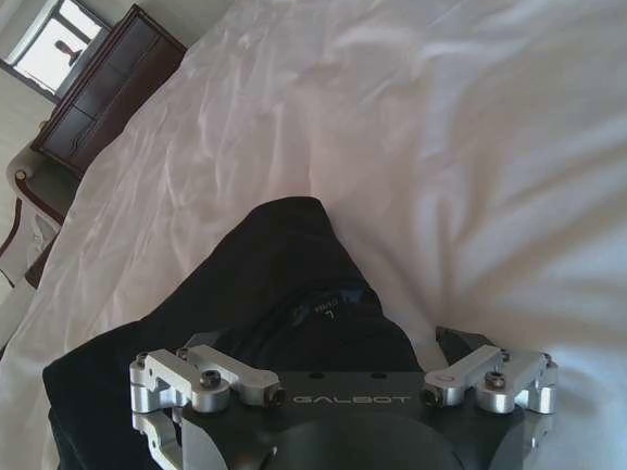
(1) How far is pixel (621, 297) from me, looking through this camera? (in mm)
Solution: The estimated depth of pixel (621, 297) from the camera is 155 millimeters.
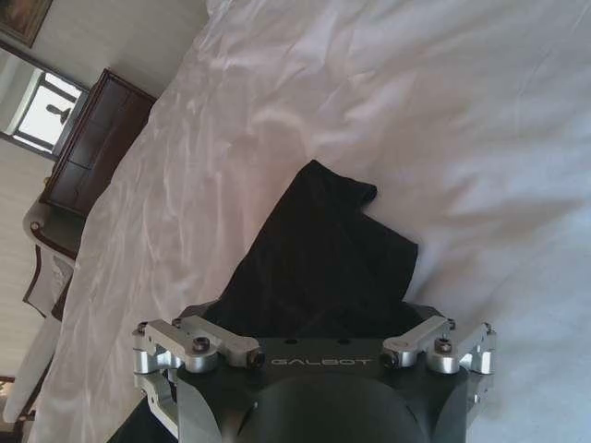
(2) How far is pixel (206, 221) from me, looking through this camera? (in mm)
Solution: The estimated depth of pixel (206, 221) from the camera is 493 millimeters.
